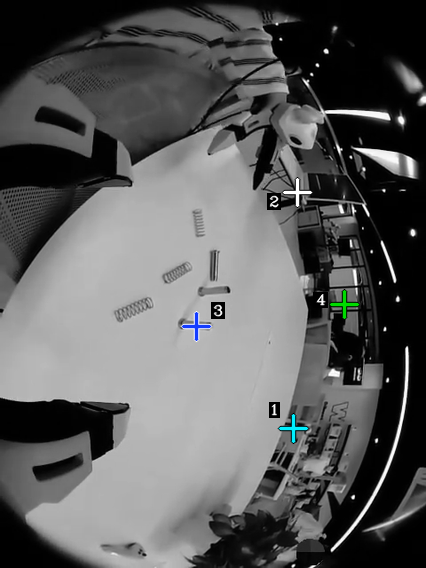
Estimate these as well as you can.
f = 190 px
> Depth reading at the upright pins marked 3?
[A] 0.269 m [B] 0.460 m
A
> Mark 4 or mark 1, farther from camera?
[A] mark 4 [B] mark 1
A
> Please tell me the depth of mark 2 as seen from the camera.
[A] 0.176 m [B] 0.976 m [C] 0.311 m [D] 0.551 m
D
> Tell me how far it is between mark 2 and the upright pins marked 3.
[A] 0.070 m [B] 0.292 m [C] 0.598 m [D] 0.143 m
C
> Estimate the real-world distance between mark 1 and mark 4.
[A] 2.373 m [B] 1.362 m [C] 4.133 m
C
